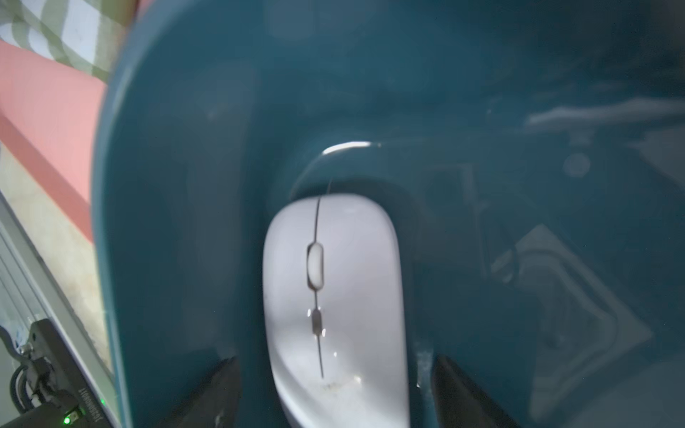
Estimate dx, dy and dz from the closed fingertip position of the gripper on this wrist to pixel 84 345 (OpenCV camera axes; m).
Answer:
(-0.245, 0.058, 0.134)

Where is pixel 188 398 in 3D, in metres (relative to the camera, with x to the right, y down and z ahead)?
(-0.044, 0.049, 0.071)

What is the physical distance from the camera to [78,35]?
0.122 m

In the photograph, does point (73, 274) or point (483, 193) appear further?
point (73, 274)

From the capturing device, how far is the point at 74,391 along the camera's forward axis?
222 millimetres

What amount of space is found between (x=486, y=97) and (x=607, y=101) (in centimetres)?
2.9

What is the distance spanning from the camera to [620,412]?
0.242 ft

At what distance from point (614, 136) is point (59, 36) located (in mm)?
239

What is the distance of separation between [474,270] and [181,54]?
101 millimetres

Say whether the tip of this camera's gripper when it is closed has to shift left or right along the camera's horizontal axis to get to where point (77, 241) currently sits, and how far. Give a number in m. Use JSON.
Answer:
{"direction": "left", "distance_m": 0.221}

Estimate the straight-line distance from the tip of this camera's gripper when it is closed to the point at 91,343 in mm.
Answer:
271

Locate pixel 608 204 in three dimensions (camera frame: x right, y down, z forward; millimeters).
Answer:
(78, -5, 69)

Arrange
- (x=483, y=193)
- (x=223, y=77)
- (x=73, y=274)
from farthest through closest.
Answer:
(x=73, y=274), (x=483, y=193), (x=223, y=77)

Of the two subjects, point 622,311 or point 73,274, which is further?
point 73,274

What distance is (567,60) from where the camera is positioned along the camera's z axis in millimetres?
65

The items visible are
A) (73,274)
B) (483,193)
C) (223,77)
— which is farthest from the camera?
(73,274)

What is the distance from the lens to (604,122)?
6.6cm

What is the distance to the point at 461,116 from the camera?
0.254 ft

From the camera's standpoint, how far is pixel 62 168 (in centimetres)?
19.0

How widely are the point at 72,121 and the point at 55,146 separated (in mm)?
36

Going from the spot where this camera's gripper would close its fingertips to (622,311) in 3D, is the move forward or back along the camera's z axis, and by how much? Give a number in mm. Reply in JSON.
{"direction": "back", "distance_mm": 24}

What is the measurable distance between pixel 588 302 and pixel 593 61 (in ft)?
0.210

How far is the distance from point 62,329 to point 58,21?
0.850 ft

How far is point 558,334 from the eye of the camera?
0.078 meters

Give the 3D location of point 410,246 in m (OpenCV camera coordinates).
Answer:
(0.028, 0.009, 0.093)

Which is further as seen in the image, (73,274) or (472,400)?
(73,274)

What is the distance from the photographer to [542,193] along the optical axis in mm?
74
